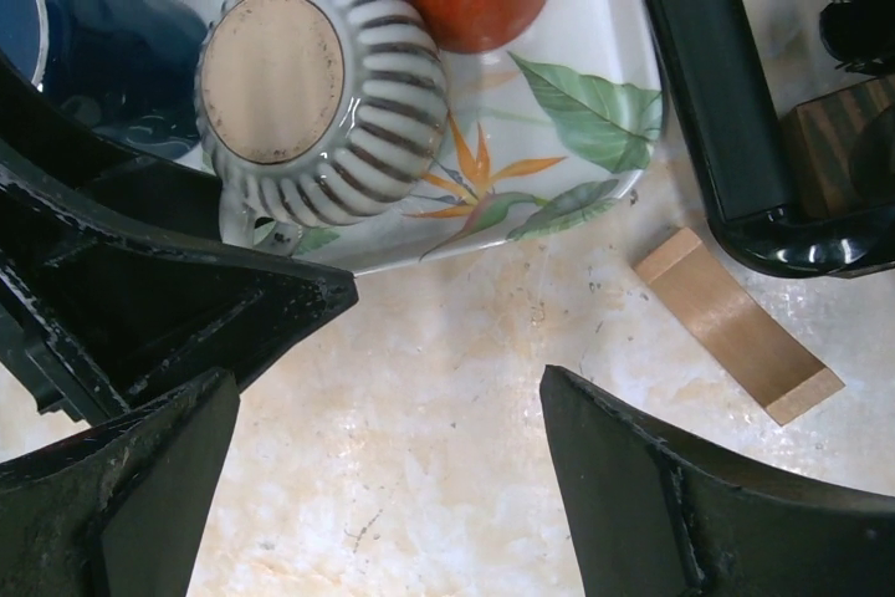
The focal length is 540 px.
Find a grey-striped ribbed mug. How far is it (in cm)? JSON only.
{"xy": [322, 108], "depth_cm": 18.2}
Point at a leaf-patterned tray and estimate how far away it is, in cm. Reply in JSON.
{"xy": [553, 96], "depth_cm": 22.7}
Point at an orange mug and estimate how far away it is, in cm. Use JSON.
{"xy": [472, 25], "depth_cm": 22.2}
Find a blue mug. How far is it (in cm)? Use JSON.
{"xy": [106, 52], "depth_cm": 23.0}
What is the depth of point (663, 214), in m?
0.219
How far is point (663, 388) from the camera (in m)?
0.225
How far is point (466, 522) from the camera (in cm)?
26.4
